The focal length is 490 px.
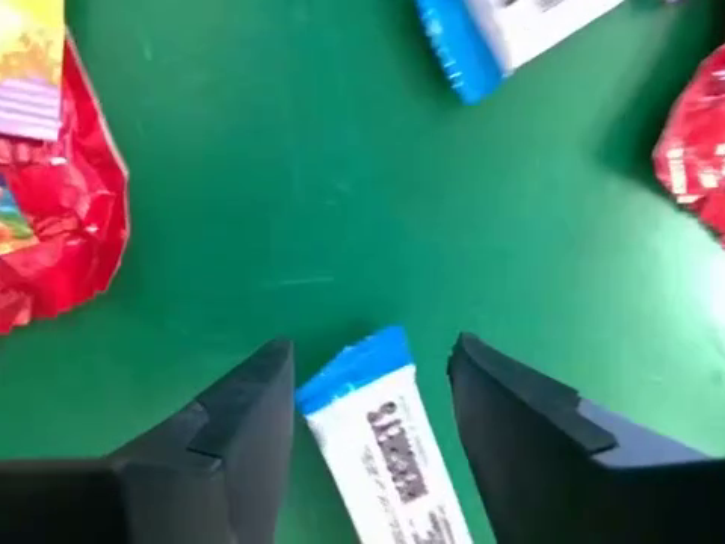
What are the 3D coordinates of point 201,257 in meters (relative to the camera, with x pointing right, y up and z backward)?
(-0.038, 0.003, -0.113)

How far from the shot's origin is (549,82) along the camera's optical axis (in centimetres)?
13.5

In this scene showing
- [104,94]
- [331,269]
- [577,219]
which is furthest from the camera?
[577,219]

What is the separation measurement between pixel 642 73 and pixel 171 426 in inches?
6.06

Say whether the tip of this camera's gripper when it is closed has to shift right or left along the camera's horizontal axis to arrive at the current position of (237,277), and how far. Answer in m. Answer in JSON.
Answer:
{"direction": "left", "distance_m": 0.034}

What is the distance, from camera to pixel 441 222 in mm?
132

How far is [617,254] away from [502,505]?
0.099 meters

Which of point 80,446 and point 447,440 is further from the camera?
point 447,440

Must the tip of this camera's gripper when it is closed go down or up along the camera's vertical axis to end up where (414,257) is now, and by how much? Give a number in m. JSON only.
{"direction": "up", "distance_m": 0.023}

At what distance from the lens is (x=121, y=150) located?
0.104 metres

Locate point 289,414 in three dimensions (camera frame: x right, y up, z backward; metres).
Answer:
(-0.014, -0.027, -0.092)

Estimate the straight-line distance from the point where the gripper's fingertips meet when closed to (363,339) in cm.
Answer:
2.0

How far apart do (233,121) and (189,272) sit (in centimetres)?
3.6

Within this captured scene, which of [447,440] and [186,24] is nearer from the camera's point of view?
[186,24]

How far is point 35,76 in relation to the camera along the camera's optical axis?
0.090 meters

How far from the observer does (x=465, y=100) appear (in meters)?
0.125

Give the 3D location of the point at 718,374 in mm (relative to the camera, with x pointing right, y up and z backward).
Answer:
(123, -35, -176)

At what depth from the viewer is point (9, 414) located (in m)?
0.104

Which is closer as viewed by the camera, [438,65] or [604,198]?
[438,65]

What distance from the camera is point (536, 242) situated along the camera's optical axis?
0.467 ft

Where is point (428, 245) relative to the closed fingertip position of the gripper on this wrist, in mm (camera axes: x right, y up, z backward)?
(13, 26, -22)

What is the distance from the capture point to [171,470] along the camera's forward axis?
0.041 m

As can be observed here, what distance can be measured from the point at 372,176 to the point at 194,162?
0.141 feet

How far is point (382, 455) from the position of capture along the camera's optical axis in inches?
4.92

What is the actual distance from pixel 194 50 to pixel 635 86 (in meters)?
0.121

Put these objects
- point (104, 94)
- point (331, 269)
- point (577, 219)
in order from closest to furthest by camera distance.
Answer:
point (104, 94) < point (331, 269) < point (577, 219)

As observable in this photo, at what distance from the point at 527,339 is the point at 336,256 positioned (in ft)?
0.211
